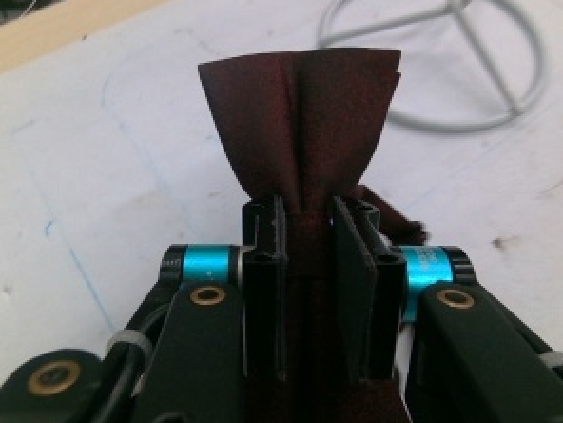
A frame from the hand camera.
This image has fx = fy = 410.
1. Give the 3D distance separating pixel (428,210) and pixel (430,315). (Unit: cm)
Estimated: 14.8 cm.
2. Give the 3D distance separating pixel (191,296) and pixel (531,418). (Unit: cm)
Estimated: 5.1 cm.
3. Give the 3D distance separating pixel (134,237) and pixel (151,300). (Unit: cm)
Estimated: 13.0 cm.
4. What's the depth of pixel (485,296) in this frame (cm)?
7.4 cm from the camera.
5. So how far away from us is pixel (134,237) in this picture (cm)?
19.8 cm.
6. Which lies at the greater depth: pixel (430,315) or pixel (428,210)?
Probably pixel (428,210).
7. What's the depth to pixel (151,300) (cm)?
Roughly 7.7 cm.
